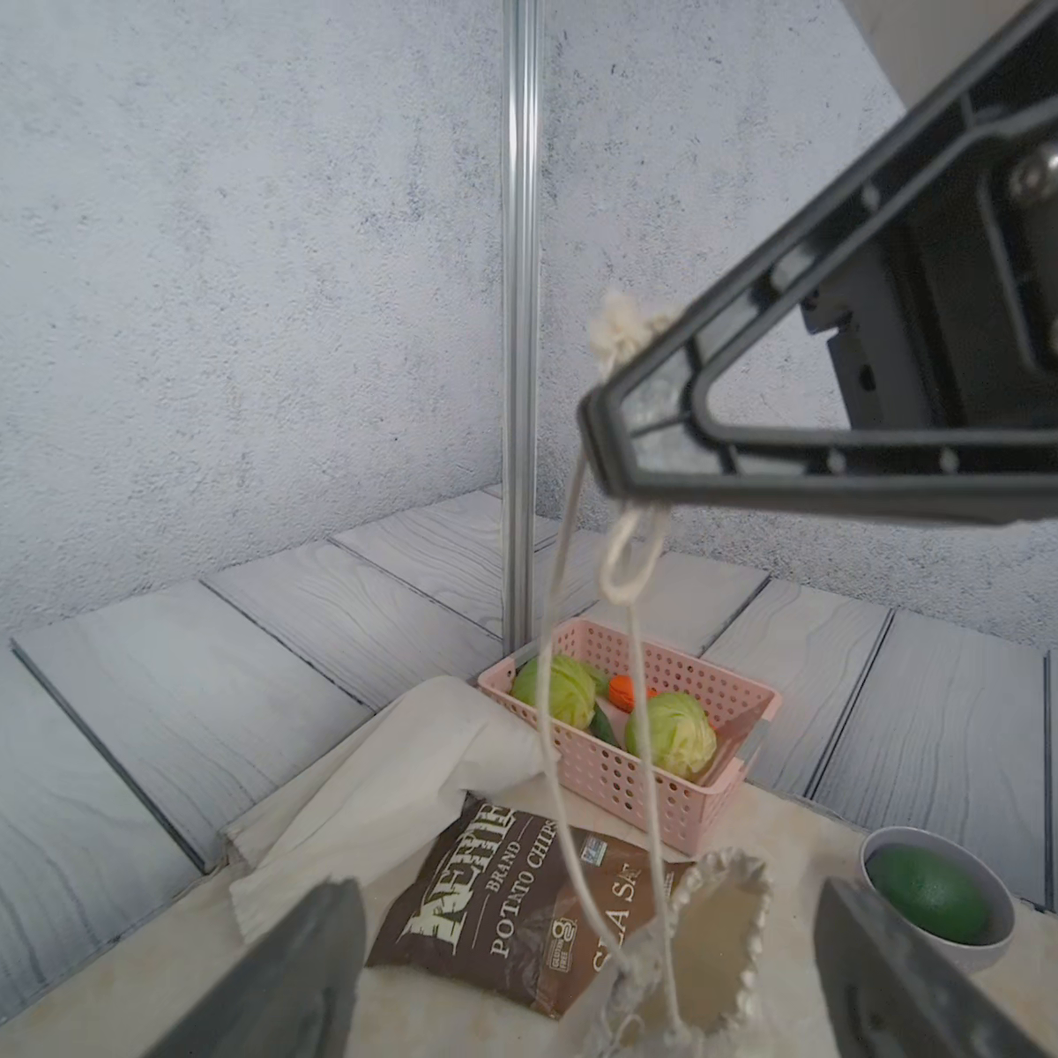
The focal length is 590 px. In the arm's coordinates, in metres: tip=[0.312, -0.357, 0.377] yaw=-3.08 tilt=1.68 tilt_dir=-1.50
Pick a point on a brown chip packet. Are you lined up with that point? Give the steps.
Brown chip packet: at (489, 923)
Spot straight below the gripper: (571, 895)
Offset right in the picture ≈ -0.045 m
Offset up in the picture ≈ 0.250 m, after correcting for the viewing angle (in raw pixels, the point is below the landing spot)
Picture right, in the arm's axes = (cos(yaw), sin(yaw)) = (cos(-3.08), sin(-3.08)) = (-0.998, -0.062)
Picture up, in the arm's axes = (-sin(yaw), cos(yaw)) = (0.062, -0.998)
Move = offset right × picture right + offset up × picture up = -0.045 × (-0.998, -0.062) + 0.250 × (0.062, -0.998) = (0.060, -0.247) m
Target = tip + move = (0.312, -0.357) + (0.060, -0.247) = (0.372, -0.604) m
Distance to move = √(0.060² + (-0.247)²) = 0.254 m
Lined up (within 0.02 m)? 0.254 ≥ 0.02, so no
